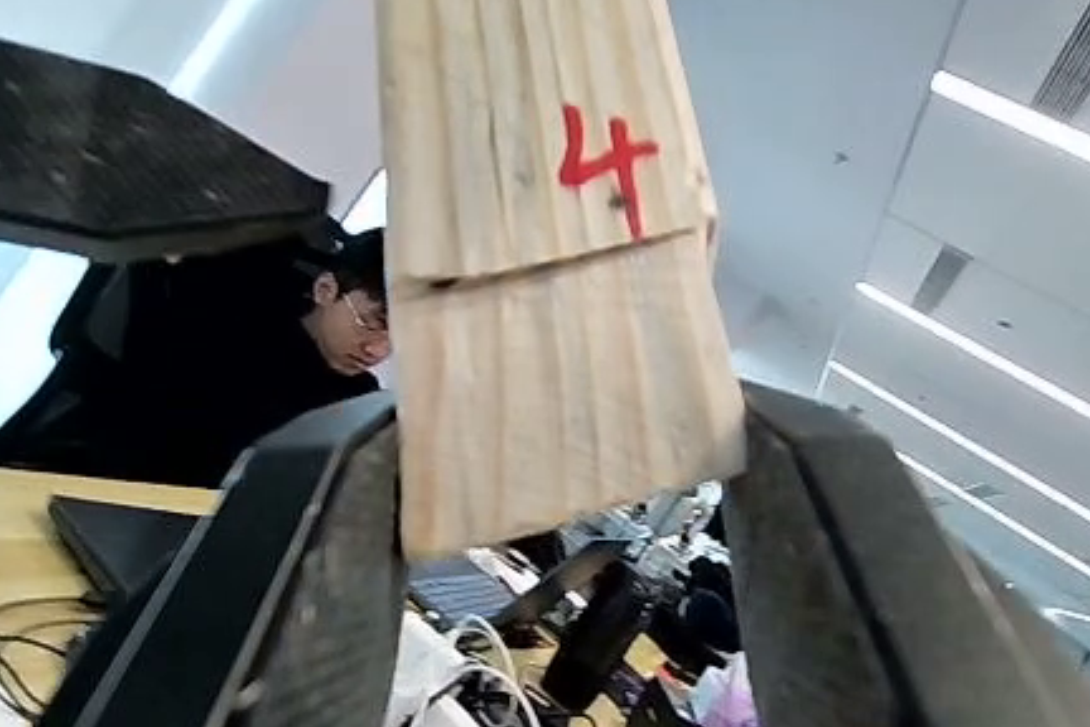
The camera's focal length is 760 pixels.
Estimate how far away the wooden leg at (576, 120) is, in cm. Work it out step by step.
Actual size: about 4.2 cm
Endpoints: (385, 131), (693, 114)
Size in pixels = sqrt((693 - 385)^2 + (131 - 114)^2) = 308 px
Distance from the camera = focal length * actual size / size in pixels = 760 * 4.2 / 308 = 10.4 cm
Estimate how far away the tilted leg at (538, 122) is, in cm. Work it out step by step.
Actual size: about 4.3 cm
Endpoints: (381, 131), (693, 115)
Size in pixels = sqrt((693 - 381)^2 + (131 - 115)^2) = 312 px
Distance from the camera = focal length * actual size / size in pixels = 760 * 4.3 / 312 = 10.5 cm
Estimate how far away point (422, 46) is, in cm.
10.7
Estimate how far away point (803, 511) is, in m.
0.07
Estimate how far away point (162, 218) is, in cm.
10.1
